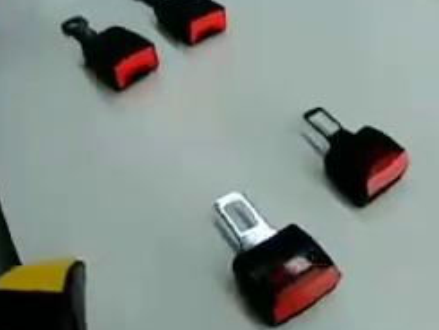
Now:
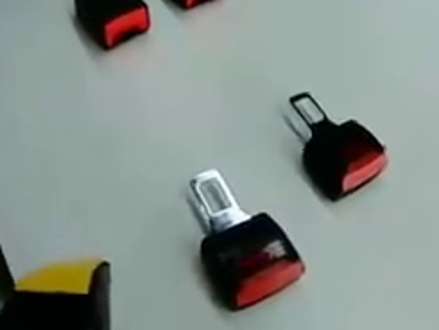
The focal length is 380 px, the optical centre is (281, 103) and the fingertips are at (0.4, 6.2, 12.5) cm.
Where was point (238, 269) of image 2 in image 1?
[272, 284]
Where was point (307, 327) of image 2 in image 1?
out of view
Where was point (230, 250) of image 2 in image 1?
[261, 266]
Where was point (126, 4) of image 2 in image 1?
[132, 46]
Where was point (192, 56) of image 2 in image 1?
[202, 88]
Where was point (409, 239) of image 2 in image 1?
out of view
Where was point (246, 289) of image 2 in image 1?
[282, 303]
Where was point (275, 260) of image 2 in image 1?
[306, 271]
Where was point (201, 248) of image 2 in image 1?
[233, 268]
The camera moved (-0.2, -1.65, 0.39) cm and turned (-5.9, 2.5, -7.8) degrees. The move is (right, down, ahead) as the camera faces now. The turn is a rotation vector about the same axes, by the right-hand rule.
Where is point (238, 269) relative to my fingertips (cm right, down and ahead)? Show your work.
In image 1: (272, 284)
Lens distortion: large, but it mostly cancels out here
With the camera's turn undone = (272, 284) rotated by (5.9, -2.5, 7.8) degrees = (235, 235)
Disparity in y = 235 - 269 = -34 px
Pixels from centre = 235 - 103 = 132 px
Depth = (focal length · move down - pixels from centre · move ahead) / disparity = (380 · (-1.65) - 132 · 0.39) / (-34) = (-627 - 51.48) / (-34) = -678.48 / (-34) = 20.0 cm
Right of the camera ≈ -2.4 cm
Down from the camera ≈ 9.4 cm
From the fingertips = (right, down, depth) - fingertips = (-2.4, 9.4, 20.0) - (0.4, 6.2, 12.5) = (-2.8, 3.2, 7.5) cm
Would the fingertips close on that exact spot? no
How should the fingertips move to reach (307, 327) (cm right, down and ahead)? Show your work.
In image 1: out of view, so can't triangulate
Depth by eye ≈ 19.9 cm
Right of the camera ≈ 1.5 cm
Down from the camera ≈ 13.4 cm
From the fingertips = (right, down, depth) - fingertips = (1.5, 13.4, 19.9) - (0.4, 6.2, 12.5) = (1.1, 7.2, 7.4) cm
Would the fingertips close on that exact spot? no
